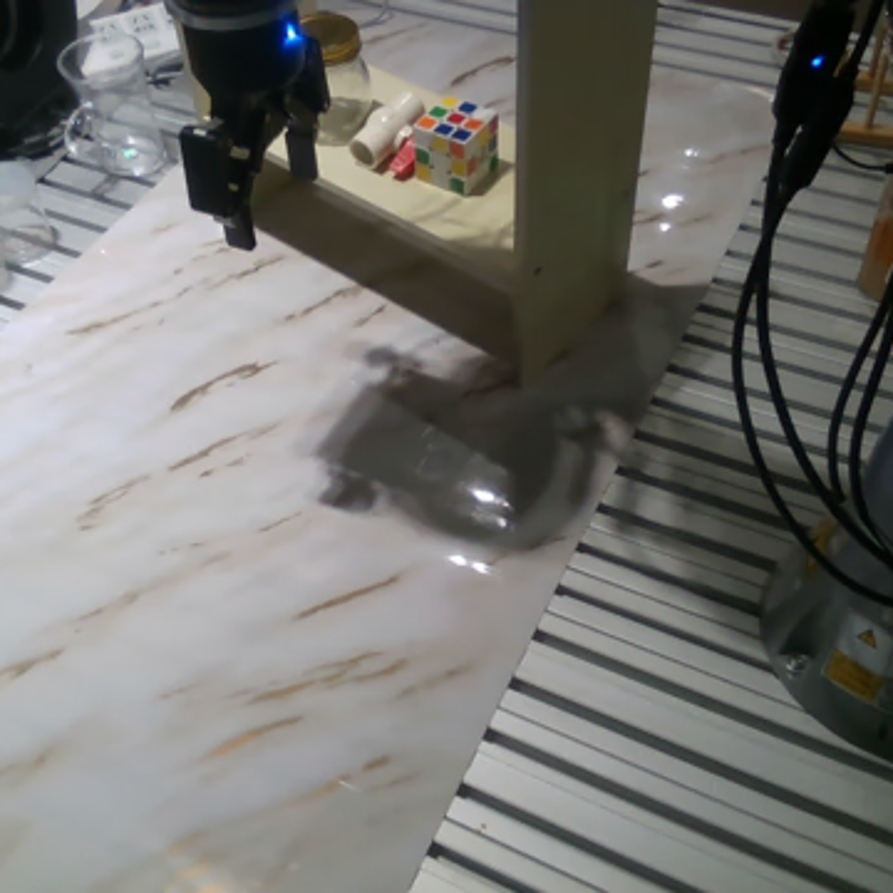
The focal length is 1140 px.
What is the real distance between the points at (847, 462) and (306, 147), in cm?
44.1
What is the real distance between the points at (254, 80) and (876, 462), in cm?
45.6
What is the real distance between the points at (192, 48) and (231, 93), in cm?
3.6
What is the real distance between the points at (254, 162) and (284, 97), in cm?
5.0
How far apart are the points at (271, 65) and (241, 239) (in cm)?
12.8
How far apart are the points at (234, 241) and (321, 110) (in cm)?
12.3
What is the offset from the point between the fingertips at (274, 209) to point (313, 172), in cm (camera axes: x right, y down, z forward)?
2.8, -3.1, 1.6
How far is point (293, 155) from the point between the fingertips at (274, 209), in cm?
4.7
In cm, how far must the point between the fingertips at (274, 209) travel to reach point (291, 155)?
4.8
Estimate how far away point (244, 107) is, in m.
0.74
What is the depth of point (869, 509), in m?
0.70
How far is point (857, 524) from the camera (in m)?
0.71
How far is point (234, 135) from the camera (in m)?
0.75
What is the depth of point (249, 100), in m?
0.75
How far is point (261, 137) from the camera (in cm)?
76.4
